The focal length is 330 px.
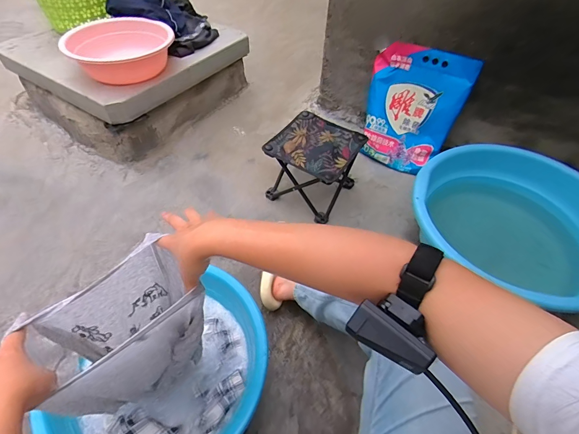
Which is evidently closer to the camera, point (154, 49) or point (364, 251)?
point (364, 251)

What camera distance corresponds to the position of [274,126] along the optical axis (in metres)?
1.465

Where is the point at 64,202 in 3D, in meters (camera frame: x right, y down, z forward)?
(-0.791, -0.049, 1.168)

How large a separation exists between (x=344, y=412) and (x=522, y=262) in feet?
2.968

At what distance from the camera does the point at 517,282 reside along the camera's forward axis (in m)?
1.270

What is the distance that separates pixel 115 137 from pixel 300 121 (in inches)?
26.10

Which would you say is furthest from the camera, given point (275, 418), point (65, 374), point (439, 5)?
point (439, 5)

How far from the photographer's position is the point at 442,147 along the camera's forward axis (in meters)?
1.306

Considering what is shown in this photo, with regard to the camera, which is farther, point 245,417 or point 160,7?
point 160,7

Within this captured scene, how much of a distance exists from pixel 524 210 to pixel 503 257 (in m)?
0.197

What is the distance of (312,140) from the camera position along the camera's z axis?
1.106 meters

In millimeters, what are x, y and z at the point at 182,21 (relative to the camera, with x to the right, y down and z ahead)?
(-440, -801, 1362)

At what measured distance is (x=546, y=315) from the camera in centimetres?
24.6

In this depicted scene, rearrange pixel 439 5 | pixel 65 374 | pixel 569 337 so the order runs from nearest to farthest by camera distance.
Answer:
pixel 569 337, pixel 65 374, pixel 439 5

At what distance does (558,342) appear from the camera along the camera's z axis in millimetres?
219

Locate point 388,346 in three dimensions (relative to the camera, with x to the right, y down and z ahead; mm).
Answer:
(81, 106, 271)

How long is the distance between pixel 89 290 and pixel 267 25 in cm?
205.5

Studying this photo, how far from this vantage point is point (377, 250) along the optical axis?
0.302 m

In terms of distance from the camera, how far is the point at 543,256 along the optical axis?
1.173 m

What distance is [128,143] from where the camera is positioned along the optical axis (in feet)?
3.984

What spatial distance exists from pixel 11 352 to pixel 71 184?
1005 millimetres

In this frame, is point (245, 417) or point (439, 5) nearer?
point (245, 417)

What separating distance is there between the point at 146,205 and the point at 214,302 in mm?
501
